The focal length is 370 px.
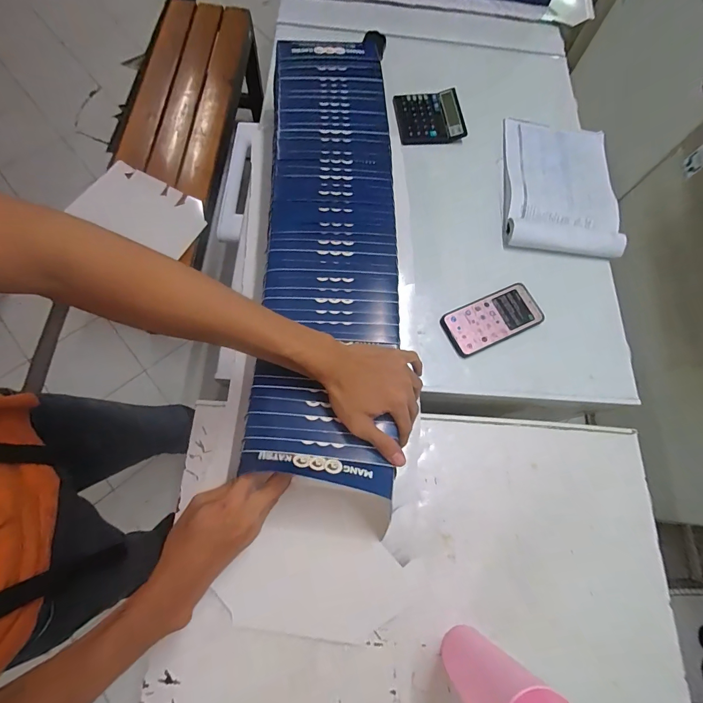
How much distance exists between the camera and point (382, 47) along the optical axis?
0.83 meters

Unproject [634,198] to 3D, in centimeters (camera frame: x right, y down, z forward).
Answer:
(97.2, -52.6, 125.3)

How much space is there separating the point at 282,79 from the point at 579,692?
1.02 metres

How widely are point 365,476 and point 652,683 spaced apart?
19.13 inches

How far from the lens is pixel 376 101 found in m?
0.60

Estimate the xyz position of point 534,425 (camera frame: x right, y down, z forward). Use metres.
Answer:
(0.282, 0.113, 0.563)

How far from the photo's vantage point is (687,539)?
123.6 centimetres

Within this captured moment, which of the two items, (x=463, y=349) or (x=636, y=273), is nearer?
(x=463, y=349)

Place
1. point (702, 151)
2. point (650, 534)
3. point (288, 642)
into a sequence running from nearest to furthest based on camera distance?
point (288, 642) < point (650, 534) < point (702, 151)

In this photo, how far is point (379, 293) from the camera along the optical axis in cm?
48.5

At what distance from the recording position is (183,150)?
49.76 inches

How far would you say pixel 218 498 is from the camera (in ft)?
1.23

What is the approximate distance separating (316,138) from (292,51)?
0.666 feet

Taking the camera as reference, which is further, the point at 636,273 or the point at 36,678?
the point at 636,273

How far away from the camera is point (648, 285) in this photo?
1188 mm

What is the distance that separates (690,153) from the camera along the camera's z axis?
1114mm

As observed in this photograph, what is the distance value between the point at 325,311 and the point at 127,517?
1.17 meters

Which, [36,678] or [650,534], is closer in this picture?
[36,678]

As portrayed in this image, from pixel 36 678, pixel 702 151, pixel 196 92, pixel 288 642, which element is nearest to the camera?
pixel 36 678

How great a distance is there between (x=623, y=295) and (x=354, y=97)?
1.15 meters

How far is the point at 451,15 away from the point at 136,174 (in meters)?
0.96

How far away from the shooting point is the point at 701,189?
1100mm

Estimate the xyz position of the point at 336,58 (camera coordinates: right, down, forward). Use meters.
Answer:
(-0.025, -0.498, 0.621)
